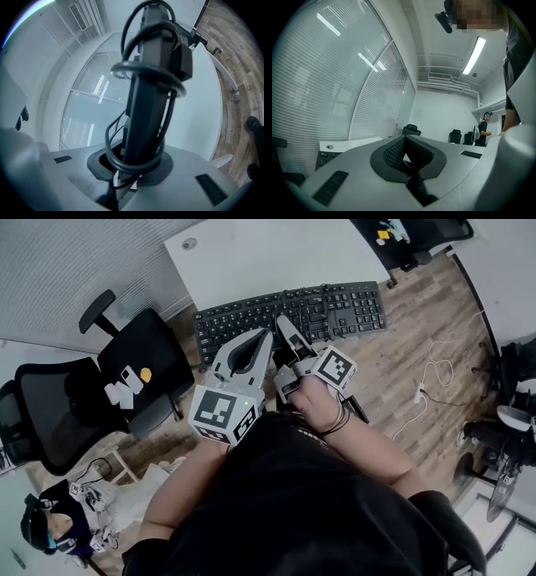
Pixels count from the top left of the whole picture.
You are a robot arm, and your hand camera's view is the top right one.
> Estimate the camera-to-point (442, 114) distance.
2.20 m.
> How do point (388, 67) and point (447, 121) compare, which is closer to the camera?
Point (388, 67).
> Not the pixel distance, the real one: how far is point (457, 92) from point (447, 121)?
1.34 m.
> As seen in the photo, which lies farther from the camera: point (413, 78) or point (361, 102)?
Point (413, 78).
